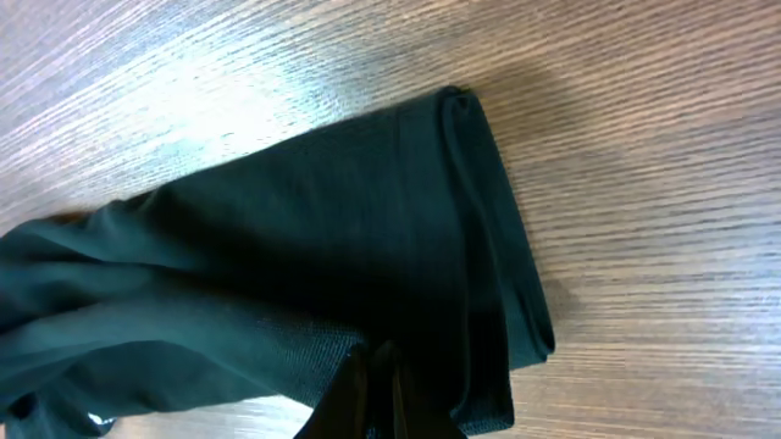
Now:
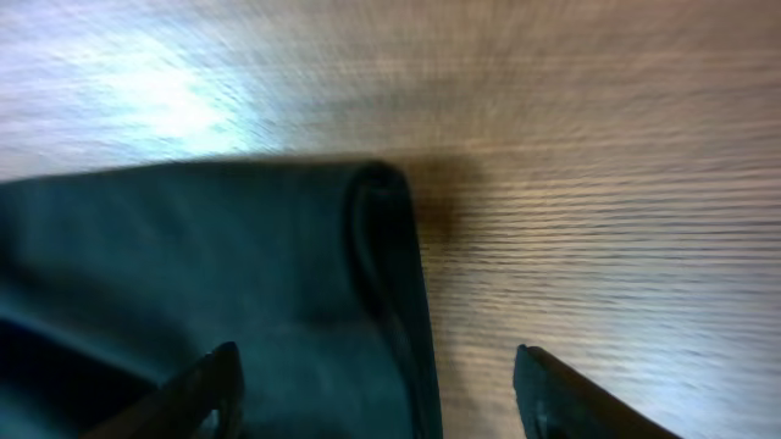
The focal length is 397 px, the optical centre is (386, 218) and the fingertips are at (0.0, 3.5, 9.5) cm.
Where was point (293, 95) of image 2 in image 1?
[369, 50]
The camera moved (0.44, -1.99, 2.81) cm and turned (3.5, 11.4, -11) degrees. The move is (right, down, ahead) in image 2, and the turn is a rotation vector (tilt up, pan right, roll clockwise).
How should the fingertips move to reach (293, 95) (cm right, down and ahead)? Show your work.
Match in image 1: (369, 50)
Lens distortion: small
With the camera's turn undone = (369, 50) rotated by (-3.5, -11.4, 11) degrees = (320, 67)
Parallax in y = 67 - 95 = -28 px
Pixels from centre = 67 - 218 = -151 px
Depth = (focal length · move down - pixels from centre · move ahead) / parallax = (397 · (-1.99) - (-151) · 2.81) / (-28) = (-790.03 - (-424.31)) / (-28) = -365.72 / (-28) = 13.1 cm
Right of the camera = (x - centre x) · depth / focal length = (293 - 386) · 13.1 / 397 = -3.1 cm
Down from the camera = (y - centre y) · depth / focal length = (95 - 218) · 13.1 / 397 = -4.1 cm
Offset = (right, down, depth) - fingertips = (-3.1, -4.1, 13.1) - (0.0, 3.5, 9.5) = (-3.1, -7.6, 3.6) cm
Between the fingers? no
